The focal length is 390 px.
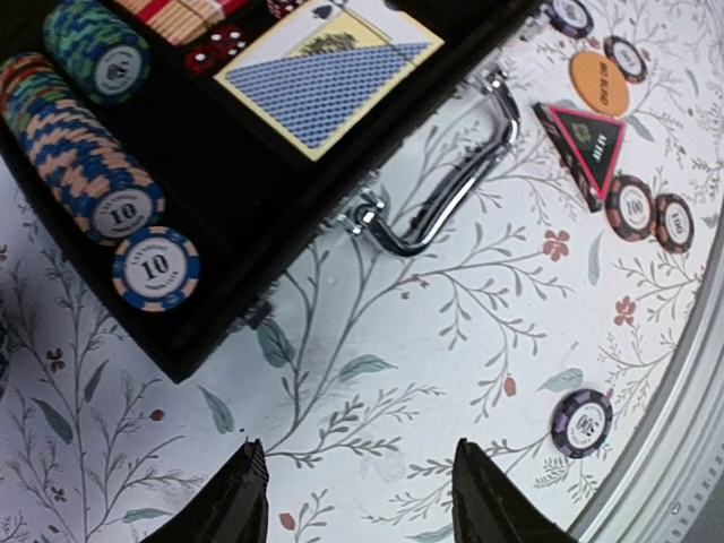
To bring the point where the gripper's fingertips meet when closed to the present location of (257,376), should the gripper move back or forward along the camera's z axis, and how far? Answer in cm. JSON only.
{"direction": "forward", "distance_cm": 7.6}

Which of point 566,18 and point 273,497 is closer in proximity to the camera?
point 273,497

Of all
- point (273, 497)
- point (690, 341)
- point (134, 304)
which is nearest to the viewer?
point (134, 304)

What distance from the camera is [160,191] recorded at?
0.149 metres

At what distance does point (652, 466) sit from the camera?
182 millimetres

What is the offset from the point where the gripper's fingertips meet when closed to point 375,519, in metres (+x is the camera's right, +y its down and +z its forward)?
(0.008, 0.078, 0.075)

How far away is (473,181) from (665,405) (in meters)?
0.197

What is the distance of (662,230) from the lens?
187 mm

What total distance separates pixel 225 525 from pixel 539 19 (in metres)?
0.285

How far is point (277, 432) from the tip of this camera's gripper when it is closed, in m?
0.089

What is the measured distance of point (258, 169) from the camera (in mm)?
168

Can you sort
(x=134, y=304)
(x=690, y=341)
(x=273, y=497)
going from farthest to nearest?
1. (x=690, y=341)
2. (x=273, y=497)
3. (x=134, y=304)

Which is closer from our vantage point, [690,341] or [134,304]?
[134,304]

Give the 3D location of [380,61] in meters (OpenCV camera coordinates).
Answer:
(0.010, -0.092, 0.157)

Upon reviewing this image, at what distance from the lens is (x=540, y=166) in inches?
7.42

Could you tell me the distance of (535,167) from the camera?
0.617 ft

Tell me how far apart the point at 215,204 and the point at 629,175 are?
22.7 centimetres

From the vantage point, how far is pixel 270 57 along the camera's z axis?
154mm

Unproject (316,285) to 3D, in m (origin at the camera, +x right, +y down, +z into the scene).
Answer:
(-0.019, 0.009, 0.175)

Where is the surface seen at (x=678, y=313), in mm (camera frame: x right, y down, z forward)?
(209, 31, 191)

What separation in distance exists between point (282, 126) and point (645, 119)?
0.235m

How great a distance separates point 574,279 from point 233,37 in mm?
214

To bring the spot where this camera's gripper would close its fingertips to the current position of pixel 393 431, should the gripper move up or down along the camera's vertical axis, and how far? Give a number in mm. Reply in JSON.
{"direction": "down", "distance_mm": 27}

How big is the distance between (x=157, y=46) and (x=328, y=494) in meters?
0.239

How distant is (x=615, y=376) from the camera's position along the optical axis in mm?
184

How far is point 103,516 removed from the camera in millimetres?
156

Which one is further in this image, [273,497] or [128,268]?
[273,497]
